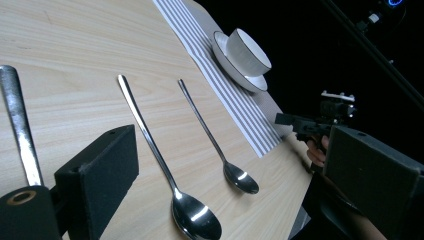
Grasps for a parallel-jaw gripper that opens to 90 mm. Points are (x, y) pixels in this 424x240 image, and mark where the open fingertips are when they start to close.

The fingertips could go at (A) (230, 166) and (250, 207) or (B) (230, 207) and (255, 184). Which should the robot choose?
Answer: B

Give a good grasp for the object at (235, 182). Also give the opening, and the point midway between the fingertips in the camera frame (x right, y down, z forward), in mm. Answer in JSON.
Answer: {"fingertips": [[231, 207], [239, 159]], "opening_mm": 78, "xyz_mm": [29, 72, 260]}

